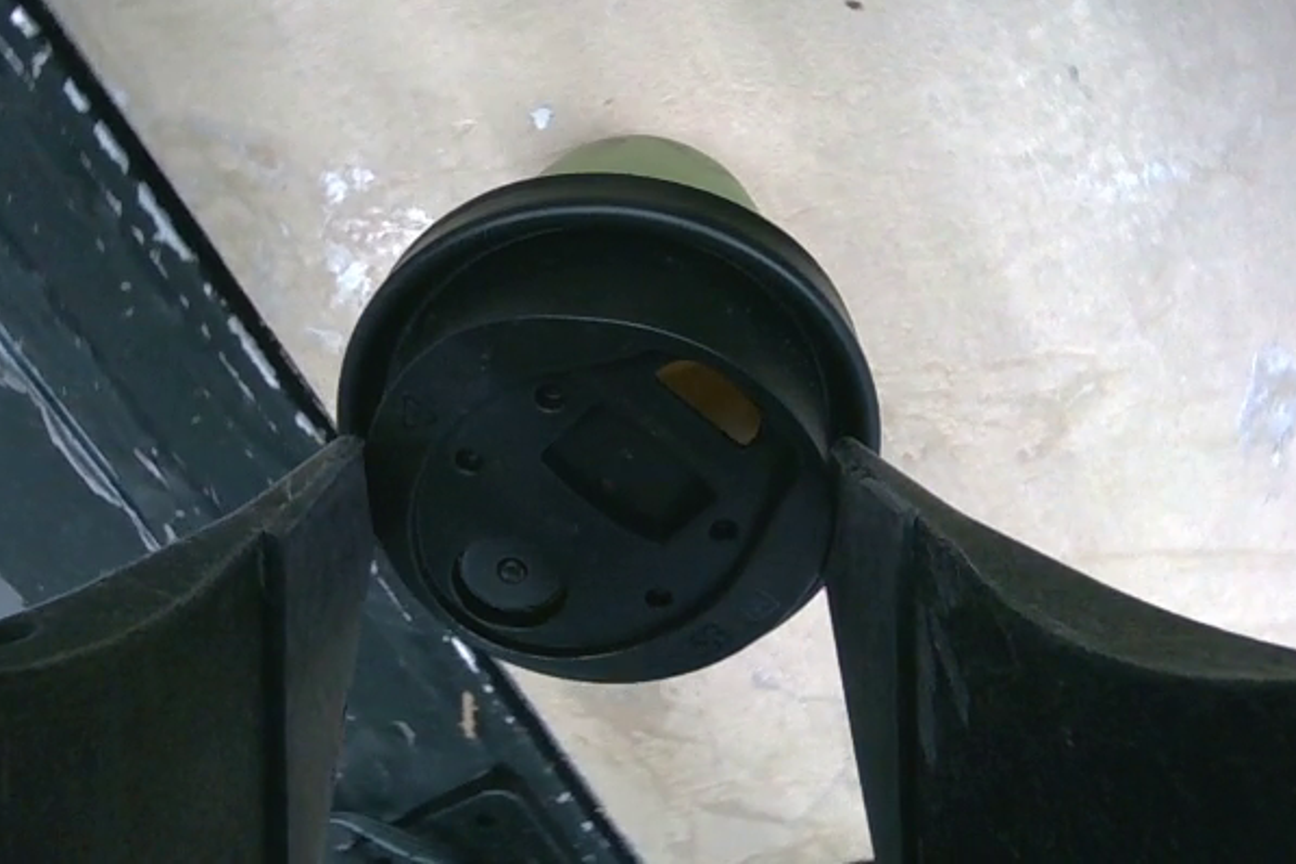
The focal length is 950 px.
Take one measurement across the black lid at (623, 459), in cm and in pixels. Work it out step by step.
Actual span ≈ 8.1 cm
Edges: (534, 179), (691, 669)
Apparent span = sqrt((691 - 534)^2 + (669 - 179)^2) = 515 px
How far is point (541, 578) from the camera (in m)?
0.15
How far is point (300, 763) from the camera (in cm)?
10.8
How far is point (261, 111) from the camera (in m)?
0.25
